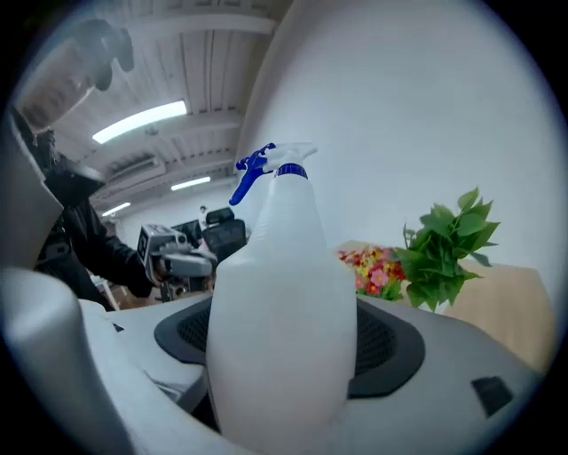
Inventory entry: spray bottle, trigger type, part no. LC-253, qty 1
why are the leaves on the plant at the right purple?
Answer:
They aren't purple, the leaves on that plant are green.
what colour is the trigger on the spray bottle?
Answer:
The trigger is blue.
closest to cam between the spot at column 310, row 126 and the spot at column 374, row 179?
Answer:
the spot at column 374, row 179
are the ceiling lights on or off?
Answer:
On
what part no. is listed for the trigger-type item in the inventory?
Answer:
The listed part no. is LC-253.
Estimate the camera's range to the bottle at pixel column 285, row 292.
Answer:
roughly 56 mm
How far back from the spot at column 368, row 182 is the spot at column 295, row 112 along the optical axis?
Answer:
roughly 355 mm
